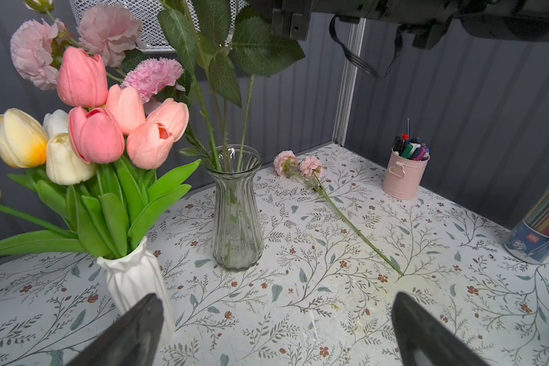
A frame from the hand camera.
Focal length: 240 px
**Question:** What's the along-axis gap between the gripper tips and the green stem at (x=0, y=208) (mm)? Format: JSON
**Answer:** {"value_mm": 90}

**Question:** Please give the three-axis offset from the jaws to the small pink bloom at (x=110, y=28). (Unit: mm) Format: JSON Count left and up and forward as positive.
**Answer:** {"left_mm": 190, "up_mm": 102, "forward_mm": 250}

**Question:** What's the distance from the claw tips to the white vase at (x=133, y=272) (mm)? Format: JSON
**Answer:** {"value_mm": 248}

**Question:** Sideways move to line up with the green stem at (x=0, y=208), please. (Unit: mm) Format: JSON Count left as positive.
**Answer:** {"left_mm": 216}

